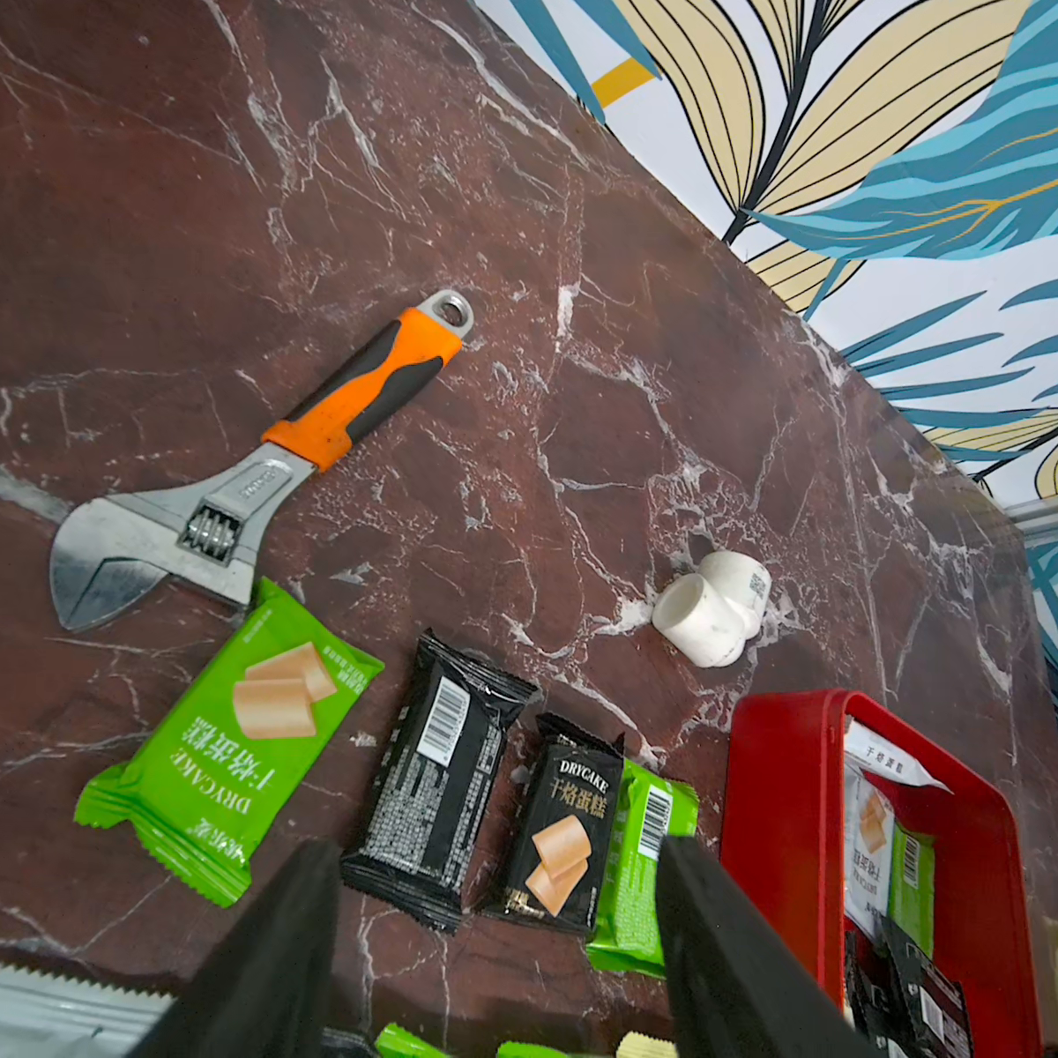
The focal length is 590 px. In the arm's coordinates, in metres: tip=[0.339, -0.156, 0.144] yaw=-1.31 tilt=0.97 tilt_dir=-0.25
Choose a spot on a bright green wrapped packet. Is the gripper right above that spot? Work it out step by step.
Bright green wrapped packet: pixel (237, 741)
Spot straight below the gripper: (281, 809)
Error right in the image ≈ -0.016 m
Error up in the image ≈ 0.019 m
Image right, in the arm's axes = (cos(yaw), sin(yaw)) = (cos(-1.31), sin(-1.31)) = (0.258, -0.966)
Image up, in the arm's axes = (-sin(yaw), cos(yaw)) = (0.966, 0.258)
Move = error right × image right + error up × image up = -0.016 × (0.258, -0.966) + 0.019 × (0.966, 0.258) = (0.014, 0.020) m
Goal = tip + move = (0.339, -0.156) + (0.014, 0.020) = (0.353, -0.136) m
Distance to move = √(0.014² + 0.020²) = 0.024 m
Lined up (within 0.02 m)? 0.024 ≥ 0.02, so no
